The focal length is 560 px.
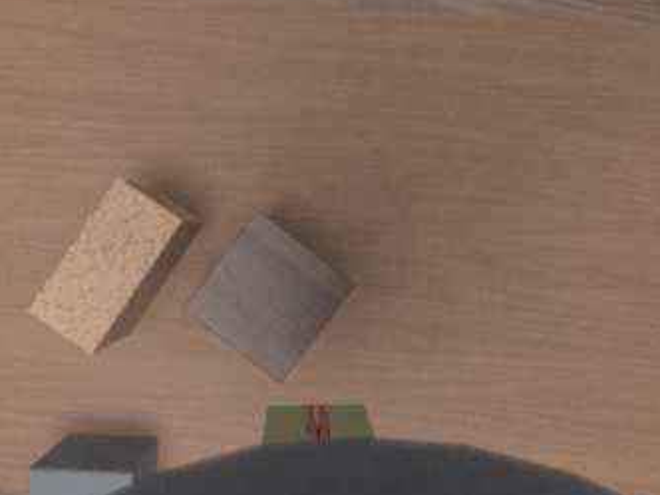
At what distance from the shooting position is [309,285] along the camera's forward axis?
0.211 metres

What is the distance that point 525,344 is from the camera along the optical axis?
264mm

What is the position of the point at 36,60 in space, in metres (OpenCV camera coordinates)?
(-0.137, -0.087, 0.248)

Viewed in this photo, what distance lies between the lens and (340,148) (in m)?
0.257

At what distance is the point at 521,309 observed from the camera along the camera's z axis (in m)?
0.263

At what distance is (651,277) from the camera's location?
26.7 centimetres

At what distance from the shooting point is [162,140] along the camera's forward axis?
0.252m

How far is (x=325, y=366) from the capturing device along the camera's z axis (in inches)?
10.18

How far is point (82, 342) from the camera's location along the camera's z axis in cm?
20.2
